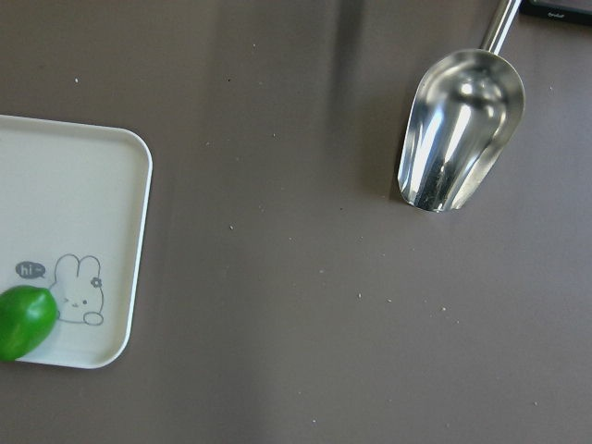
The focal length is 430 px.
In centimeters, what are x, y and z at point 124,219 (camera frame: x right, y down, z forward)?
(-16.6, -0.1, 41.2)

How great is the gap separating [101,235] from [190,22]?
22.9cm

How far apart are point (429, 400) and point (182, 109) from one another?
0.370 m

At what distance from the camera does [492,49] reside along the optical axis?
1.287 feet

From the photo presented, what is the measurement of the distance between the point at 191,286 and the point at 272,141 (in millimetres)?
162

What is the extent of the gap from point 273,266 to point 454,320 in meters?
0.183

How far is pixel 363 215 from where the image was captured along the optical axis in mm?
420

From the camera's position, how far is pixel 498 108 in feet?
1.297

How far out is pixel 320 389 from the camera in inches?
16.01

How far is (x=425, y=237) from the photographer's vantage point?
41.9 centimetres

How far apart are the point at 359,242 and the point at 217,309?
15.1 cm

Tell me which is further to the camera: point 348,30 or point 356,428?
point 348,30

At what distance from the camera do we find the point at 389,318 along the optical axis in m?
0.413

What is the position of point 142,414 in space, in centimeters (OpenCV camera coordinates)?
(-14.5, 18.3, 40.1)

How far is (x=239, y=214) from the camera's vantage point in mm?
417

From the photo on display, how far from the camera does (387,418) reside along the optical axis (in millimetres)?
406

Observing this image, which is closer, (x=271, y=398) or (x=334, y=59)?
(x=271, y=398)

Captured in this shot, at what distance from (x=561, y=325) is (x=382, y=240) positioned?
0.634ft

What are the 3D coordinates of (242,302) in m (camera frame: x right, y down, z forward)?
(-0.052, 0.078, 0.411)

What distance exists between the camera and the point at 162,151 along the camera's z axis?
421 millimetres
